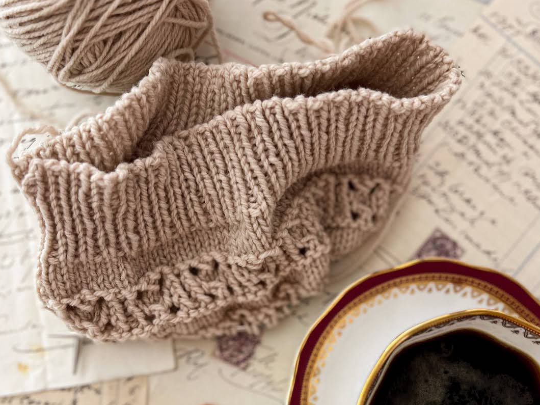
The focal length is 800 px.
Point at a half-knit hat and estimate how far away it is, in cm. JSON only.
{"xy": [227, 188], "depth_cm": 35.5}
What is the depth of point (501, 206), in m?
0.40
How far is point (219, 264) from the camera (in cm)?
36.8
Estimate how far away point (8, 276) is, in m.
0.40
